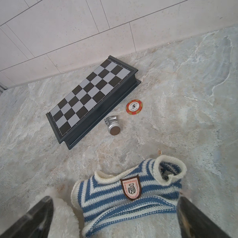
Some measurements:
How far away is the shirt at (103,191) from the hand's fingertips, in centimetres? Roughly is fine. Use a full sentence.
From the fingertips, the distance to the shirt at (103,191) comes to 16 centimetres.
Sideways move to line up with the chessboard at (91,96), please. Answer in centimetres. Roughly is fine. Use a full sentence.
For the fingers to line up with the chessboard at (91,96), the hand should shift 5 centimetres to the left.
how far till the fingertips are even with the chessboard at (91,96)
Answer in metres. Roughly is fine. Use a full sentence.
The approach-axis offset between the TCP and the chessboard at (91,96) is 0.28 metres.
